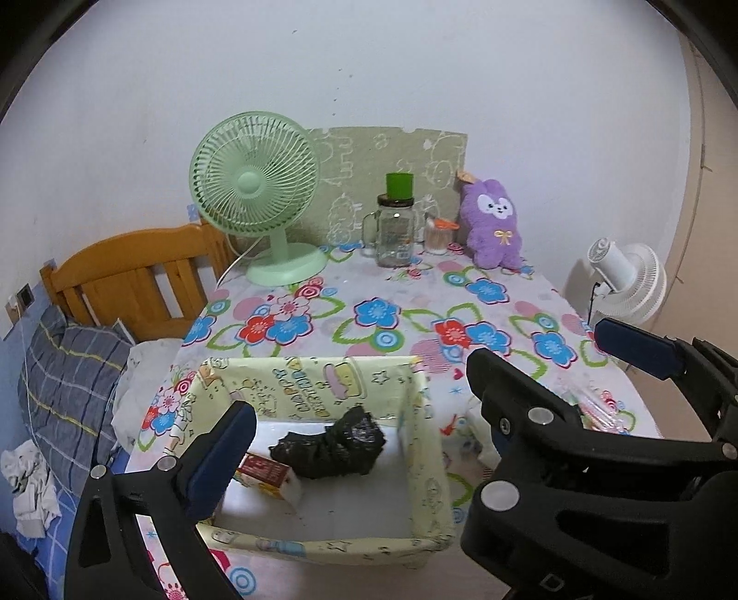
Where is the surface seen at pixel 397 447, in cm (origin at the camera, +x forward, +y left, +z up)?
(25.7, -2.5, -12.1)

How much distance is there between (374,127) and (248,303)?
0.451 metres

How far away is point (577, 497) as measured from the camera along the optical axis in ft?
0.124

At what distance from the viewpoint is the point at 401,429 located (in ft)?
0.808

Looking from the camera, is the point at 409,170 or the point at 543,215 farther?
the point at 543,215

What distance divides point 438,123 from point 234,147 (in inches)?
17.23

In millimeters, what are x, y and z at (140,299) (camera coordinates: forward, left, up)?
(659, 710, 71)

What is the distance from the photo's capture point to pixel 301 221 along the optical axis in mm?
632

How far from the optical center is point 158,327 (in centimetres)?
72.5

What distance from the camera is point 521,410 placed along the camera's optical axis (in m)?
0.070

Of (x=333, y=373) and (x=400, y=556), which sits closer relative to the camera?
(x=400, y=556)

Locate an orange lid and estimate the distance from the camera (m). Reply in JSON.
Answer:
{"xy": [446, 225], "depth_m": 0.561}

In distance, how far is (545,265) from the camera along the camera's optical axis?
0.745m

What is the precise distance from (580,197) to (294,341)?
33.53 inches

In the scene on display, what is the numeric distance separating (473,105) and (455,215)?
0.943ft

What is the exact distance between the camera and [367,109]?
0.482 meters

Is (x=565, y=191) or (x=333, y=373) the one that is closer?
(x=333, y=373)

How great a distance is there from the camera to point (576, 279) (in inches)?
30.86
